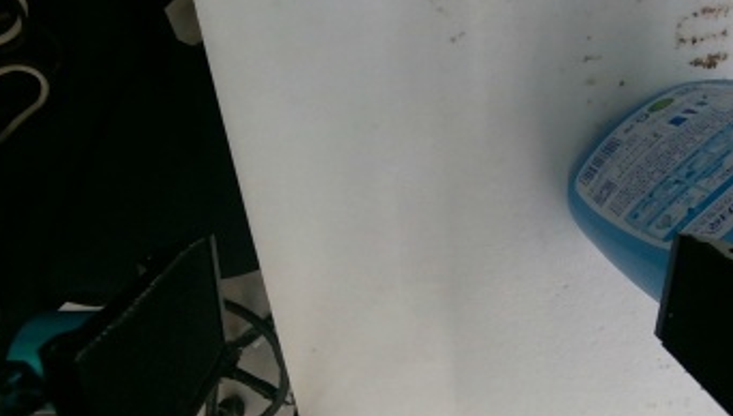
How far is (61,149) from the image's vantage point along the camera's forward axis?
317 mm

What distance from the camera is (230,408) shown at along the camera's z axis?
3.906ft

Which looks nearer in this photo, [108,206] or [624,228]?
[624,228]

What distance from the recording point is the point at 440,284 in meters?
0.260

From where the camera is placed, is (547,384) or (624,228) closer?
(624,228)

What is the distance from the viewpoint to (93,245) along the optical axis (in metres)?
0.335

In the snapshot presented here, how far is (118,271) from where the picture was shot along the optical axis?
342 mm

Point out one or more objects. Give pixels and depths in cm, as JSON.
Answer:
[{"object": "bottle", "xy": [719, 170], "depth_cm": 14.5}]

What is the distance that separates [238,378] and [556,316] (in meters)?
1.024

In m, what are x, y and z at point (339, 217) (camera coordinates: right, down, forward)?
(-0.014, 0.005, 0.256)

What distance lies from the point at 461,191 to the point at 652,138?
0.299ft

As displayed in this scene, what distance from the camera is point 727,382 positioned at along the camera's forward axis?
75 mm

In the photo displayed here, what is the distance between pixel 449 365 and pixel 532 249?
87 mm

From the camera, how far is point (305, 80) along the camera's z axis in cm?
23.7

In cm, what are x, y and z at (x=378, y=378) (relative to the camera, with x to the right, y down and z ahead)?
(0.7, 10.5, 28.2)

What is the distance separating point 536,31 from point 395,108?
0.076 metres

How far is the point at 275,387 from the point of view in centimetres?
113.8

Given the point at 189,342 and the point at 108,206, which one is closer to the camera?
the point at 189,342
